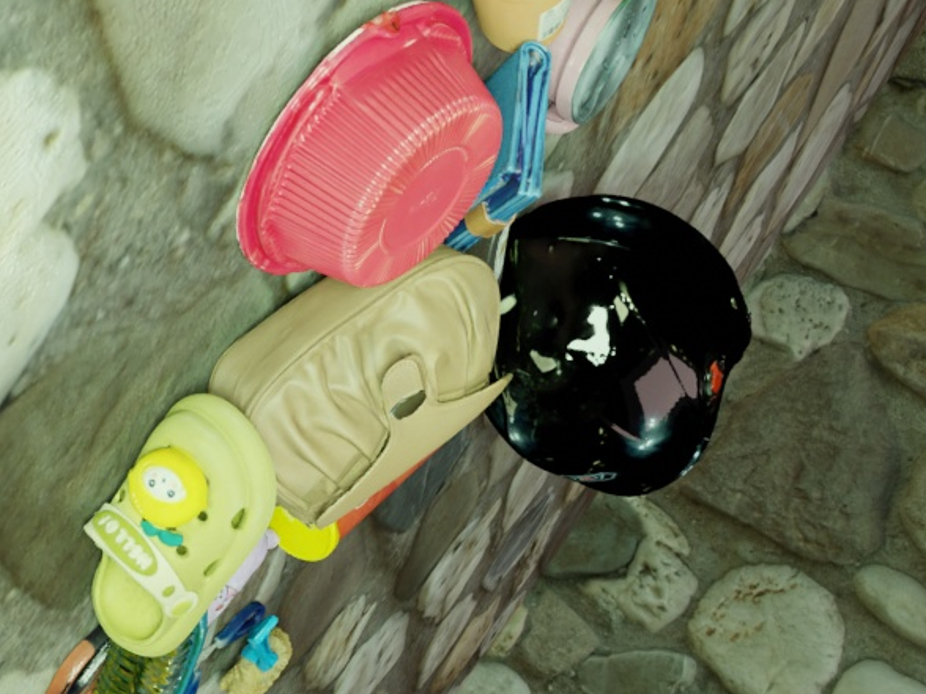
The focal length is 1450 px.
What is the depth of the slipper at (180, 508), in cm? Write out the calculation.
Opposite edges: (252, 422), (99, 624)
True size across the view ≈ 15.3 cm
Size in the image = √((252 − 99)² + (624 − 422)²) = 253 px
Distance = focal length × true size / size in the image = 1450 × 15.3 / 253 = 87.7 cm
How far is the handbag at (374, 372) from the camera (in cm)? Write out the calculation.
Opposite edges: (267, 451), (495, 278)
True size across the view ≈ 18.7 cm
Size in the image = √((495 − 267)² + (451 − 278)²) = 286 px
Distance = focal length × true size / size in the image = 1450 × 18.7 / 286 = 94.8 cm
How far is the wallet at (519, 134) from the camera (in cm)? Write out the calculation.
Opposite edges: (525, 43), (472, 247)
True size across the view ≈ 13.8 cm
Size in the image = √((525 − 472)² + (247 − 43)²) = 211 px
Distance = focal length × true size / size in the image = 1450 × 13.8 / 211 = 94.8 cm
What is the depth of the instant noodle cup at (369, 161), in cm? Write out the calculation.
Opposite edges: (463, 17), (257, 269)
True size across the view ≈ 19.2 cm
Size in the image = √((463 − 257)² + (269 − 17)²) = 325 px
Distance = focal length × true size / size in the image = 1450 × 19.2 / 325 = 85.7 cm
